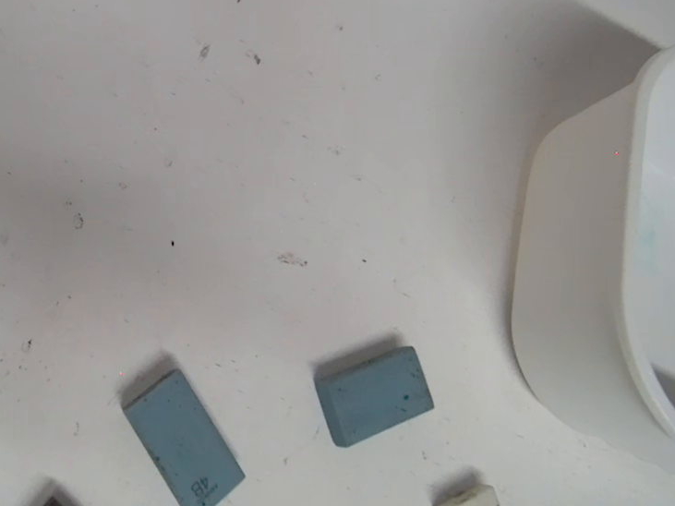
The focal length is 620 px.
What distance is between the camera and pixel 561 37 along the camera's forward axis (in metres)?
0.38

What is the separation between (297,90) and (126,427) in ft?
0.52

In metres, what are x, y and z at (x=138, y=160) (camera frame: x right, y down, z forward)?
(-0.079, -0.035, 0.240)

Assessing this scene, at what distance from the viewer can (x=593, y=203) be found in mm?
292

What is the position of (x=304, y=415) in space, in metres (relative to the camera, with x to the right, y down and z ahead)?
(-0.016, 0.060, 0.259)

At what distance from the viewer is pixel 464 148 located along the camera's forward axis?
33.2cm

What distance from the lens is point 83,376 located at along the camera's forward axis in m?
0.21

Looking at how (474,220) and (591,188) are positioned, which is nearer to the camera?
(591,188)

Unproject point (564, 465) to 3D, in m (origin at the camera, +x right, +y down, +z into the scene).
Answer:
(0.090, 0.086, 0.322)

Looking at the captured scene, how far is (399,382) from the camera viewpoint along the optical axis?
27.5cm

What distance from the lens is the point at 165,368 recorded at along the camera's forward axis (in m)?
0.23

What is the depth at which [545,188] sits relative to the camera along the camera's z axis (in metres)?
0.32

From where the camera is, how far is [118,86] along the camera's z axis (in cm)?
24.0

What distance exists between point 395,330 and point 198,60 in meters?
0.14

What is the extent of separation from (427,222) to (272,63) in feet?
0.32

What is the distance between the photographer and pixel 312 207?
28.0cm

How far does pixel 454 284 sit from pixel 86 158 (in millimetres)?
173

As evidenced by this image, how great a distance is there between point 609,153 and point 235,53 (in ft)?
0.50

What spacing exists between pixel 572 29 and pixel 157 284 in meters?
0.27

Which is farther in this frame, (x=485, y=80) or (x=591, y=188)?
(x=485, y=80)
